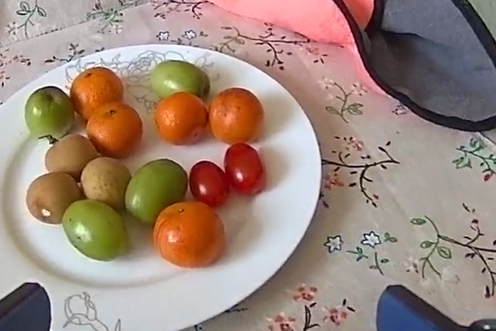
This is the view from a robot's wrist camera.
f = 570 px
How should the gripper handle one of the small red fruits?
Grip it gently to avoid squashing it
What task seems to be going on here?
The gripper seems to be picking up or placing small fruits on a plate.
Is the item at [188, 233]'s width under 50 millimeters? Yes or no?
Yes
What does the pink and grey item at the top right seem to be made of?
Soft fabric
